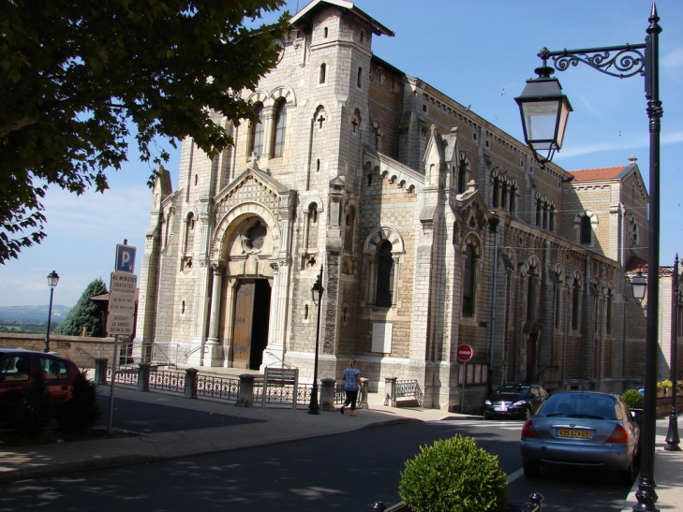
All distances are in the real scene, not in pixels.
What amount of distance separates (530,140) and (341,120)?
1983 centimetres

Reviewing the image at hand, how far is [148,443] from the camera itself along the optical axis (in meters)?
12.9

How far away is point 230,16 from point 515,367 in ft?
81.1

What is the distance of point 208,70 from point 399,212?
53.0 feet

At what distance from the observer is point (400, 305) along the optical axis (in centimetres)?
2674

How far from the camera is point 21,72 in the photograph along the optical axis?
10.1 meters

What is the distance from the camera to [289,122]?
2905 centimetres

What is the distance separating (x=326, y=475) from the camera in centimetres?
1102

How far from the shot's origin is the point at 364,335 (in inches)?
1070

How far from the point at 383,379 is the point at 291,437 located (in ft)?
37.3

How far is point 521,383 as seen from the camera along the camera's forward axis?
2885 centimetres

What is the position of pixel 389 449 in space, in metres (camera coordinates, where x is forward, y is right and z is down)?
(14.39, 0.98, 3.97)

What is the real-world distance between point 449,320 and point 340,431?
9821 millimetres

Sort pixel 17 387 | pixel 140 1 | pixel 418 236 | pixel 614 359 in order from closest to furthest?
pixel 140 1 < pixel 17 387 < pixel 418 236 < pixel 614 359

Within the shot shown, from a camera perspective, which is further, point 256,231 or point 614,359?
point 614,359

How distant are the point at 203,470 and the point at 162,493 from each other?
1.86 meters

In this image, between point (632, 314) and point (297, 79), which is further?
point (632, 314)

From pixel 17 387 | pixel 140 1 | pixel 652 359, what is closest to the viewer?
pixel 652 359

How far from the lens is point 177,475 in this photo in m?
10.6

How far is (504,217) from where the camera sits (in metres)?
30.8

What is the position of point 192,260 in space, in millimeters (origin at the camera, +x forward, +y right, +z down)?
(30792, -6520, 205)

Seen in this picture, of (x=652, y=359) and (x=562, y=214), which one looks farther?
(x=562, y=214)

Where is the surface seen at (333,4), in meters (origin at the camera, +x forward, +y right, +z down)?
(27.09, -0.33, -9.70)
